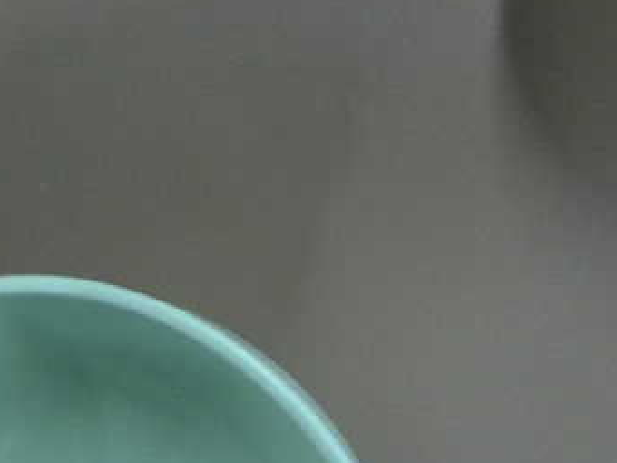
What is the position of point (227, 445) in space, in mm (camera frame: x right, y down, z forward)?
(-18, 49, 196)

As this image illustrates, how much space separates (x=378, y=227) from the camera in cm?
30.2

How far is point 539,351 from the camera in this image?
0.998 feet

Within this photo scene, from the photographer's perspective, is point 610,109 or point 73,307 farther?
point 610,109

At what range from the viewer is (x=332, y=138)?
30.0cm

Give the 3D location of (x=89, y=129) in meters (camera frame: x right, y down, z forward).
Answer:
(-0.078, -0.036, 0.301)

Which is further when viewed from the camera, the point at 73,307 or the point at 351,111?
the point at 351,111

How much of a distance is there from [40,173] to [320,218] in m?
0.101

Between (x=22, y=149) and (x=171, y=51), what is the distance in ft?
0.209

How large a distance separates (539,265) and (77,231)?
167mm

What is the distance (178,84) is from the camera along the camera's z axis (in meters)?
0.300

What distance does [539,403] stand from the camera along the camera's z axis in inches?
12.01

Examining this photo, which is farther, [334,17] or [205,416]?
[334,17]

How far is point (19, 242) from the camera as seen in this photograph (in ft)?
0.996

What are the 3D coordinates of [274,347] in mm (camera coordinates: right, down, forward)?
(-12, 42, 305)

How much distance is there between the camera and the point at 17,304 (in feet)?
0.562

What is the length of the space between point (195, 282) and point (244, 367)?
0.129 meters

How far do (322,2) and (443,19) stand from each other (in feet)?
0.145

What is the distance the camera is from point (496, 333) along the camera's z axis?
0.997ft

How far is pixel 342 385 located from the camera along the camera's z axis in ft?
1.002

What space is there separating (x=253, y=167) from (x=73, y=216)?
66mm
